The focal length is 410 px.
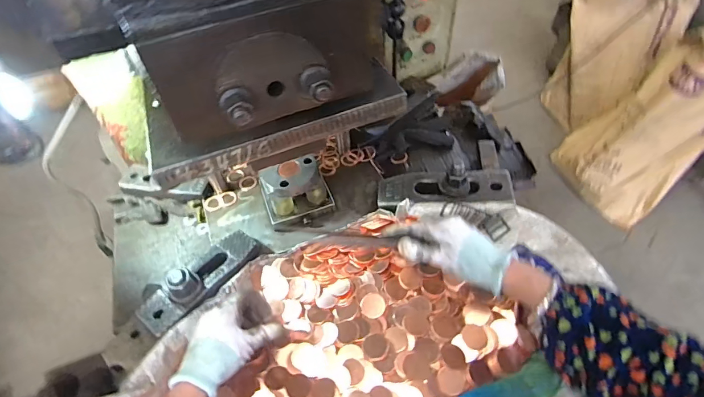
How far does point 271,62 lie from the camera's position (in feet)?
1.25

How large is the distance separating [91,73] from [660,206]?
2002 mm

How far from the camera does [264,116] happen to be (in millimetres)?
425

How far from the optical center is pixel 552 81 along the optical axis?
2.10 meters

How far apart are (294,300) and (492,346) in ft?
0.83

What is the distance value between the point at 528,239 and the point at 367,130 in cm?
32.5

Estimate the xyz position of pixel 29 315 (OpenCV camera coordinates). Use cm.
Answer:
(-130.7, 47.5, 165.8)

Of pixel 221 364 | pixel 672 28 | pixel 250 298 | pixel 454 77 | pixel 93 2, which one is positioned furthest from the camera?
pixel 672 28

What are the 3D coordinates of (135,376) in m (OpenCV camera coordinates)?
(-0.238, 0.195, 0.450)

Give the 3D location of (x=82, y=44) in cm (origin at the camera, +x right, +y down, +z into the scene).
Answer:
(-27.5, -15.7, 41.8)

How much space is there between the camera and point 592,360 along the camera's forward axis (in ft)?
1.22

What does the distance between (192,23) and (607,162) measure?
1700mm

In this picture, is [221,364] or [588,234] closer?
[221,364]

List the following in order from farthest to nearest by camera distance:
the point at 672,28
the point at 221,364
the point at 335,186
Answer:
the point at 672,28, the point at 335,186, the point at 221,364

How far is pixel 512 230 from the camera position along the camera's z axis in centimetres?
53.8

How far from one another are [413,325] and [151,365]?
307 millimetres

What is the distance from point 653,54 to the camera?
1.66m

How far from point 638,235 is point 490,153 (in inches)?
53.99

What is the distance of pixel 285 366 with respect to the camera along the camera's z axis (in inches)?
19.39

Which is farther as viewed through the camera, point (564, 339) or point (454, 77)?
point (454, 77)

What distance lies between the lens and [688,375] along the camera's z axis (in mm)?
336

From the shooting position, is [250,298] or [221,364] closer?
[221,364]

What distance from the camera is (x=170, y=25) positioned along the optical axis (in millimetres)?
342
